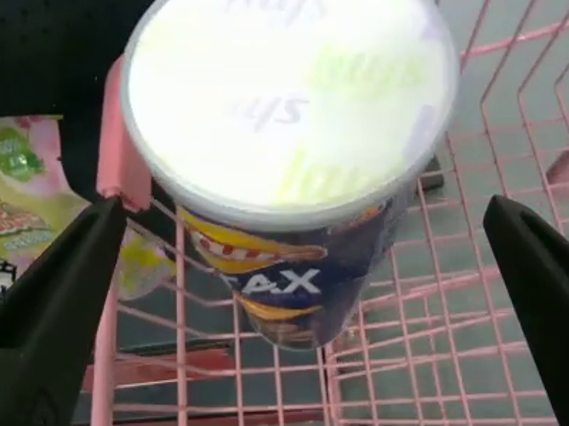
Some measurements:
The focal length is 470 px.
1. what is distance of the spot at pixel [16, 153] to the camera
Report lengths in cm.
about 28.5 centimeters
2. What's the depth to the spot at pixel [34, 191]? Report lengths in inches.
about 11.5 inches
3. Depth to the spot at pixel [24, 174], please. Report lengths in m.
about 0.288 meters
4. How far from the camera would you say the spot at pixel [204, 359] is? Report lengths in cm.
about 40.7 centimeters
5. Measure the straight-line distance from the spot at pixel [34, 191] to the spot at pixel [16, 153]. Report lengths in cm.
about 2.6 centimeters
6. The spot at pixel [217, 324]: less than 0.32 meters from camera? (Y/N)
N
